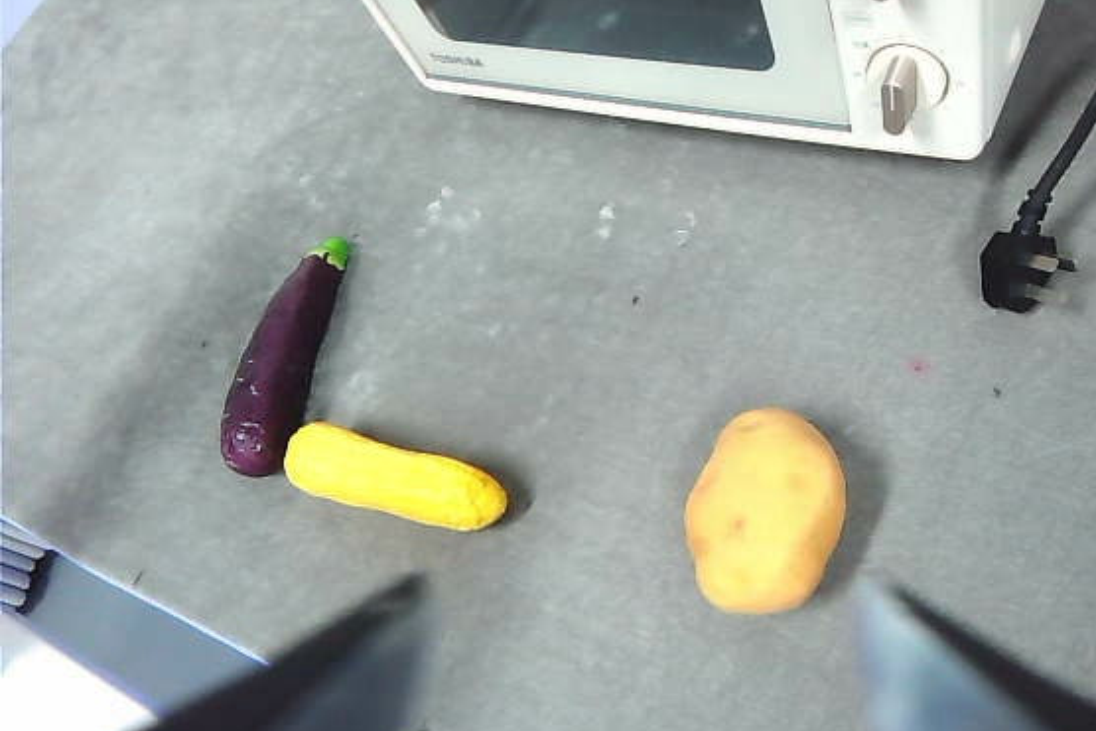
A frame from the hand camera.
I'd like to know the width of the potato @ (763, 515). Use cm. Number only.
6.3
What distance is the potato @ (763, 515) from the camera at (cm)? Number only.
35.9
